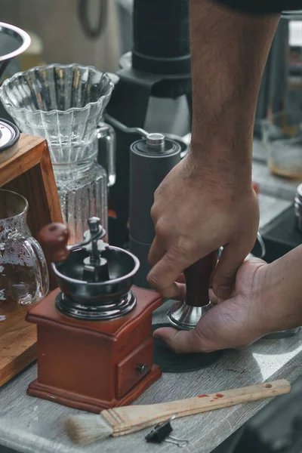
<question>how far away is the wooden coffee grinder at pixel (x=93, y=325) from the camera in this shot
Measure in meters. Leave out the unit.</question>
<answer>1.08</answer>
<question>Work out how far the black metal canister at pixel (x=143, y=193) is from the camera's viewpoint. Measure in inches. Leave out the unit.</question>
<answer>51</answer>
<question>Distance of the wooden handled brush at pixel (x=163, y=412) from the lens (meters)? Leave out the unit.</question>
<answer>1.09</answer>
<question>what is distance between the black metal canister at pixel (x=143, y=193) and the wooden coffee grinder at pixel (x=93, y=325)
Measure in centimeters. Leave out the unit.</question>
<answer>25</answer>
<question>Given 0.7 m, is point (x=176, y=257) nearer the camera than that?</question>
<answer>no</answer>
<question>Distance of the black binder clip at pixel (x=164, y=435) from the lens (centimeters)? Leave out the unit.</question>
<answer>106</answer>
